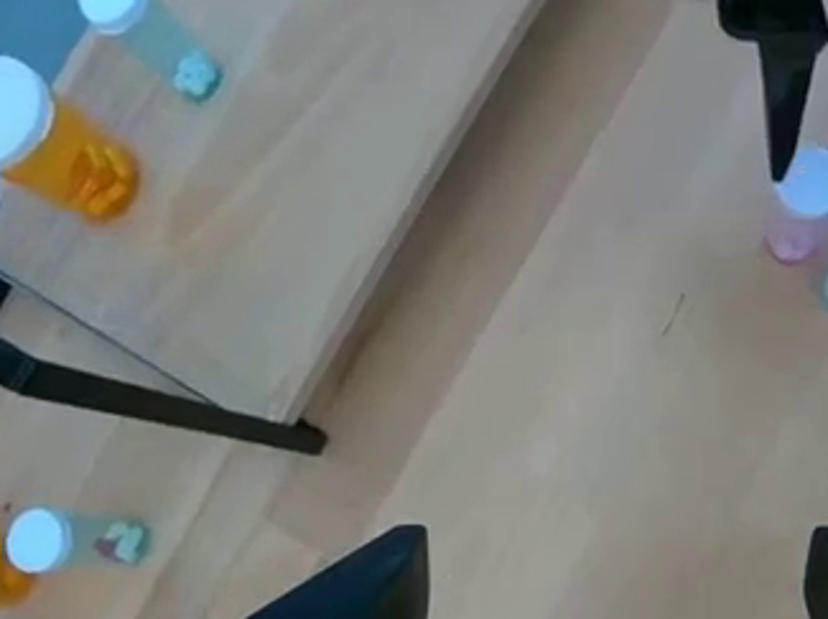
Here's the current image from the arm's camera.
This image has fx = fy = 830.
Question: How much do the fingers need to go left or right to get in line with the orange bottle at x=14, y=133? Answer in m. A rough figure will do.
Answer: 0.21 m to the left

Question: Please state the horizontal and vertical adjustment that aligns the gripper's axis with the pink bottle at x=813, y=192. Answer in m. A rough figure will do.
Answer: 0.09 m to the right / 0.04 m up

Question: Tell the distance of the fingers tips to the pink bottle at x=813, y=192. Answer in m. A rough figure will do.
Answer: 0.24 m

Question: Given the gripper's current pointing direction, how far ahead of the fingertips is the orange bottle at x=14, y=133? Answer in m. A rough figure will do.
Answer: 0.24 m

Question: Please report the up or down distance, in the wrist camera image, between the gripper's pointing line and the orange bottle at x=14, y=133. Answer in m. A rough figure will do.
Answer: 0.06 m up

